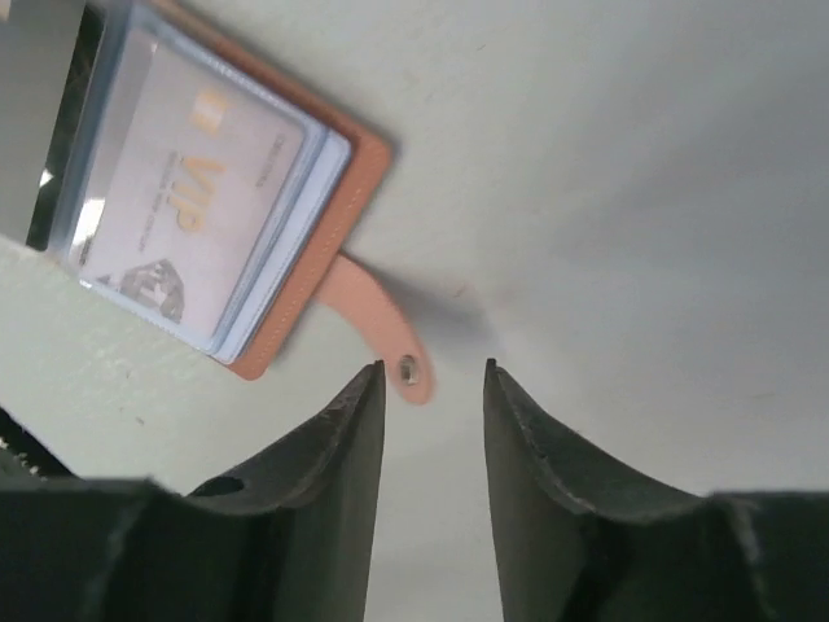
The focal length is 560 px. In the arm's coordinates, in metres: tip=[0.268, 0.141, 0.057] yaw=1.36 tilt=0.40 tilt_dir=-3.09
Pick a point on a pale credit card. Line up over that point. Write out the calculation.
Pale credit card: pixel (210, 149)
Spot straight below the gripper: (449, 290)
Gap right in the picture ≈ -0.072 m
Gap up in the picture ≈ 0.048 m
Picture right, in the arm's axes = (cos(yaw), sin(yaw)) = (cos(1.36), sin(1.36)) = (0.209, 0.978)
Picture up, in the arm's axes = (-sin(yaw), cos(yaw)) = (-0.978, 0.209)
Move = gap right × picture right + gap up × picture up = -0.072 × (0.209, 0.978) + 0.048 × (-0.978, 0.209) = (-0.062, -0.060) m
Goal = tip + move = (0.268, 0.141) + (-0.062, -0.060) = (0.206, 0.081) m
Distance to move = √((-0.062)² + (-0.060)²) = 0.086 m
Lined up before the move (within 0.02 m)? 0.086 ≥ 0.02, so no
